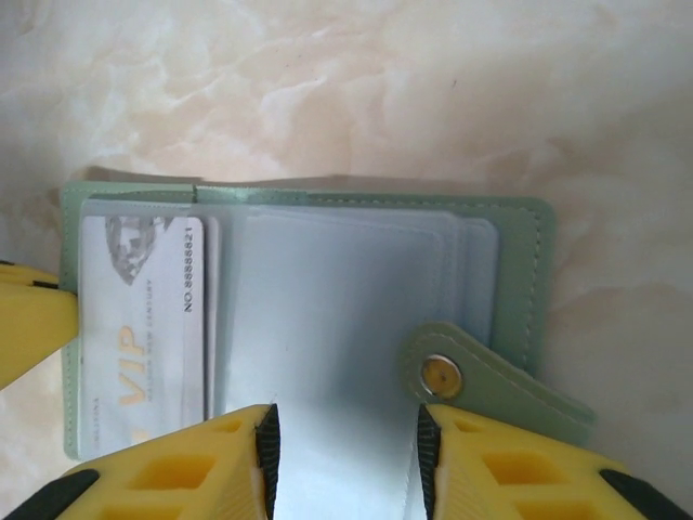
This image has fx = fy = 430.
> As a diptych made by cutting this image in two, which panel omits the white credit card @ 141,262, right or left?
Right
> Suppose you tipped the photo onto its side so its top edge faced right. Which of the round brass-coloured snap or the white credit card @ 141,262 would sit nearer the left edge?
The round brass-coloured snap
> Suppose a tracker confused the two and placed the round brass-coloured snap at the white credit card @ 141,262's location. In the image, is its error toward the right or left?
Left
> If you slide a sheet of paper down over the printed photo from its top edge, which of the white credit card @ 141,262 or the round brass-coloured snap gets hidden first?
The white credit card
